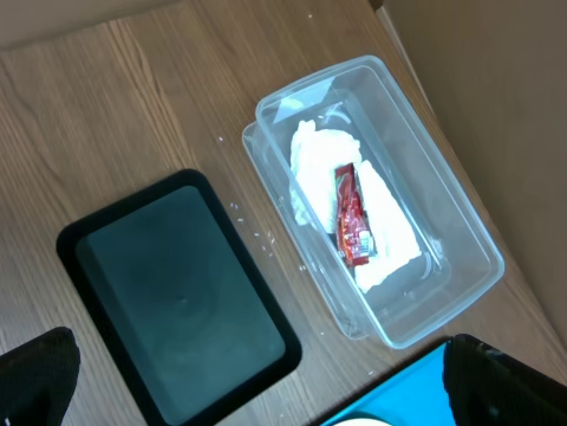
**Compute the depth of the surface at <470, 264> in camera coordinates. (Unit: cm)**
around 50.6 centimetres

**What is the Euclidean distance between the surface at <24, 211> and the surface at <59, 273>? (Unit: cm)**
around 8.6 centimetres

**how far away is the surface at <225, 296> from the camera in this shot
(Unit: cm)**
around 47.3 centimetres

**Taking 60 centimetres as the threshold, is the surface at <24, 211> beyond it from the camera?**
no

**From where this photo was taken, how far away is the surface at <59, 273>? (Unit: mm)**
around 431 millimetres

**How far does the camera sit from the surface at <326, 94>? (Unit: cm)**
around 52.0 centimetres

